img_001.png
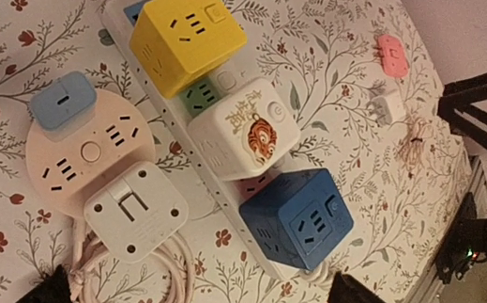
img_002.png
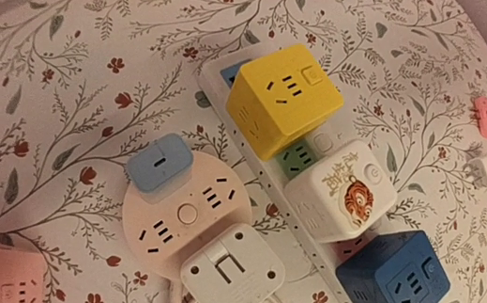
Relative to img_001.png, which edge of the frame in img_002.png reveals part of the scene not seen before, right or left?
left

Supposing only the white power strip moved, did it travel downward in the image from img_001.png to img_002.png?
yes

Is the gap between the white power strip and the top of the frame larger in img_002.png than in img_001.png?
yes

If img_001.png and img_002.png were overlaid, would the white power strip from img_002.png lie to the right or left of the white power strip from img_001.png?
right

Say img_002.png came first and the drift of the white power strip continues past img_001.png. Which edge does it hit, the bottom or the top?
the top

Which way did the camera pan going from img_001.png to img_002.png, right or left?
left

